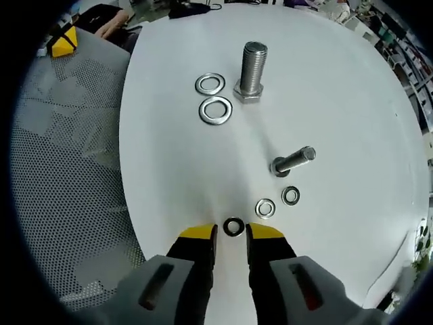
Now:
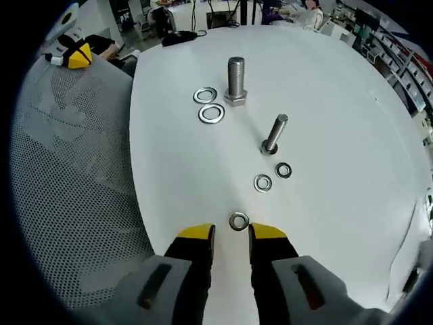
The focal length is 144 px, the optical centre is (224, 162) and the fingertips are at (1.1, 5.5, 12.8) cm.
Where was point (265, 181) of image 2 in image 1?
[268, 207]
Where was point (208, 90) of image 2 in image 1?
[215, 77]
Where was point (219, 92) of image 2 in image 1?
[228, 82]
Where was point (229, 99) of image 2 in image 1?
[240, 94]
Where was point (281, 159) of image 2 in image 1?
[291, 182]
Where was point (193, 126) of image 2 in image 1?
[191, 124]
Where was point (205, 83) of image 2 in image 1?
[212, 69]
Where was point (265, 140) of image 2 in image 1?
[277, 159]
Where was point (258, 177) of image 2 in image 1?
[261, 201]
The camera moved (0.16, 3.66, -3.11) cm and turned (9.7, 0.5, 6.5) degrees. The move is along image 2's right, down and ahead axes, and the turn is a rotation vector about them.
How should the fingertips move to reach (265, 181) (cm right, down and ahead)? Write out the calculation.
Match in image 1: (268, 207)
Lens distortion: small
With the camera's turn undone = (268, 207) rotated by (-9.7, -0.5, -6.5) degrees = (276, 230)
Shift in y = 230 - 181 = 49 px
Pixels from centre = 230 - 162 = 68 px
Depth = (focal length * move down - pixels from centre * move ahead) / shift = (144 * 3.66 - 68 * (-3.11)) / 49 = (527.04 - (-211.48)) / 49 = 738.52 / 49 = 15.1 cm
Right of the camera = (x - centre x) * depth / focal length = (265 - 224) * 15.1 / 144 = 4.3 cm
Down from the camera = (y - centre y) * depth / focal length = (181 - 162) * 15.1 / 144 = 2.0 cm
From the fingertips = (right, down, depth) - fingertips = (4.3, 2.0, 15.1) - (1.1, 5.5, 12.8) = (3.2, -3.5, 2.3) cm
If I closed now, would that point be between the fingertips? no
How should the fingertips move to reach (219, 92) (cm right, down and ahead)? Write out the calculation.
Match in image 1: (228, 82)
Lens distortion: significant, but it mostly cancels in the depth
With the camera's turn undone = (228, 82) rotated by (-9.7, -0.5, -6.5) degrees = (219, 111)
Shift in y = 111 - 92 = 19 px
Pixels from centre = 111 - 162 = -51 px
Depth = (focal length * move down - pixels from centre * move ahead) / shift = (144 * 3.66 - (-51) * (-3.11)) / 19 = (527.04 - 158.61) / 19 = 368.43 / 19 = 19.4 cm
Right of the camera: about -0.8 cm
Down from the camera: about -10.4 cm
From the fingertips = (right, down, depth) - fingertips = (-0.8, -10.4, 19.4) - (1.1, 5.5, 12.8) = (-1.9, -15.9, 6.6) cm
If I closed now, would that point be between the fingertips? no
